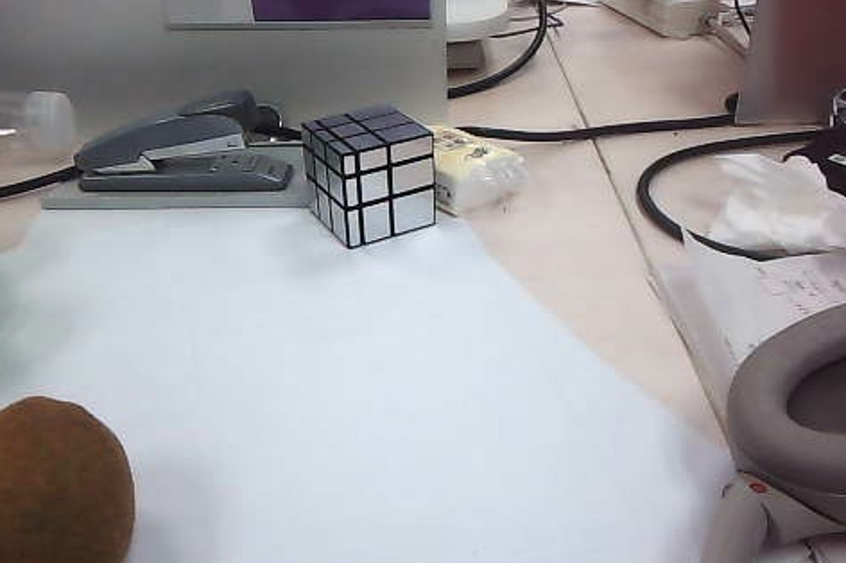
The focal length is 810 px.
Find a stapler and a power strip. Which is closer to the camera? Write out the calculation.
Stapler: at (189, 146), depth ~ 51.8 cm
Power strip: at (678, 15), depth ~ 77.2 cm
Compare the depths: 51.8 < 77.2
Closer to the camera: stapler
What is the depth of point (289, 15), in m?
0.552
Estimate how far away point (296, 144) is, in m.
0.543
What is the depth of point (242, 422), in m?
0.339
